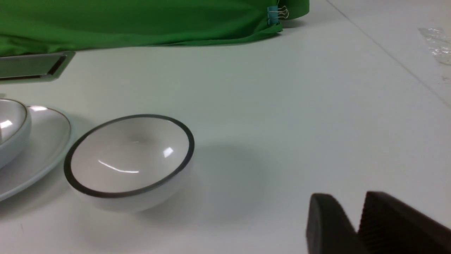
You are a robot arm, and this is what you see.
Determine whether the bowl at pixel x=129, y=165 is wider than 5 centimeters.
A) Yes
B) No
A

